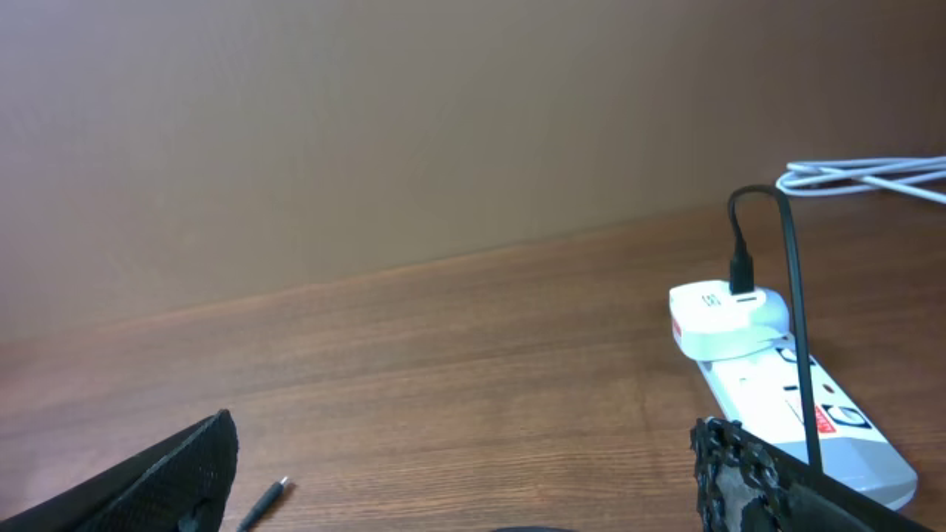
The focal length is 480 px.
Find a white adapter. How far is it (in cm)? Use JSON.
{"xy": [727, 325], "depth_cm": 31.1}
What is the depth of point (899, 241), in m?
0.438
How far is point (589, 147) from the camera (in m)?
0.573
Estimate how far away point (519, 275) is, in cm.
55.2
